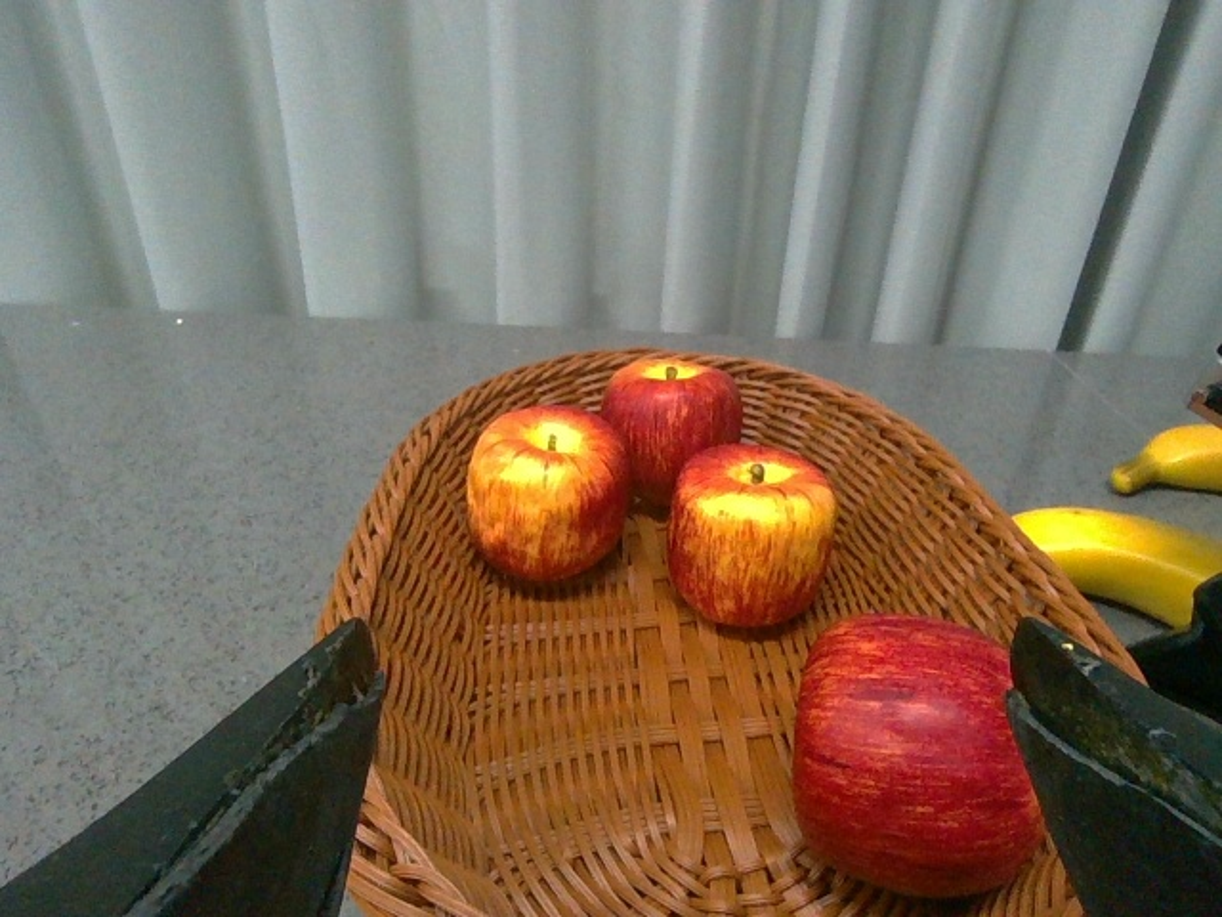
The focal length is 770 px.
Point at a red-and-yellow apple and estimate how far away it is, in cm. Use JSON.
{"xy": [548, 476], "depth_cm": 29.2}
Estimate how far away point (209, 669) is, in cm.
29.5
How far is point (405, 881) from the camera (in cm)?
16.2
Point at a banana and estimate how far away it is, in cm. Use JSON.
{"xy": [1180, 457], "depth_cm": 43.6}
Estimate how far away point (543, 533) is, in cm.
29.7
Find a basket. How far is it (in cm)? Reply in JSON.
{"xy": [583, 759], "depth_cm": 25.0}
